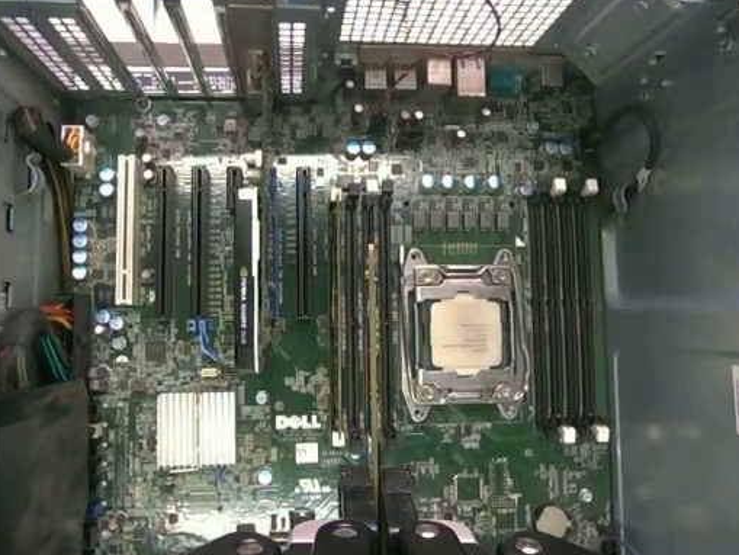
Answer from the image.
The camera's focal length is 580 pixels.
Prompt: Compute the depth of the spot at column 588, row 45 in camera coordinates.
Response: 30.4 centimetres

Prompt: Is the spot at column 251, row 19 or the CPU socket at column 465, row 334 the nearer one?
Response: the spot at column 251, row 19

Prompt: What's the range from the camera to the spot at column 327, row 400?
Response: 34.0 centimetres

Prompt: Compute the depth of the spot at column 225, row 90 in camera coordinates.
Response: 33.3 centimetres

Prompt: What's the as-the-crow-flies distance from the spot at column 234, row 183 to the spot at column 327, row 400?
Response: 14.0 centimetres

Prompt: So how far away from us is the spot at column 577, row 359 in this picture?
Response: 35.9 centimetres

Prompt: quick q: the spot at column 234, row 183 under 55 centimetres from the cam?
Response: yep

